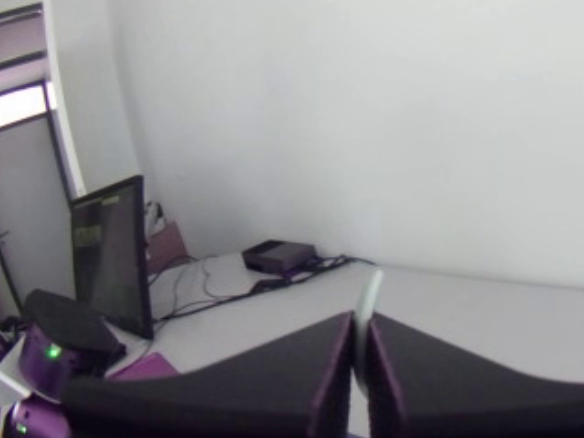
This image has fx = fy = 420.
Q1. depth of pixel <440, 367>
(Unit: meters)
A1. It's roughly 0.059 meters from the lens.

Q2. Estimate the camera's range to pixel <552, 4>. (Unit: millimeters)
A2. Its depth is about 488 millimeters.

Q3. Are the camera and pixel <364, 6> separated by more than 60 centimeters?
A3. Yes.

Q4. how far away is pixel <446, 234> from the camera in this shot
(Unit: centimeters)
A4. About 82.4 centimeters.

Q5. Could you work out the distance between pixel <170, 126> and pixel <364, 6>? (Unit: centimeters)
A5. I get 134.5 centimeters.

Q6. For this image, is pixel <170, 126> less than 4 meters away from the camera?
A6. Yes.

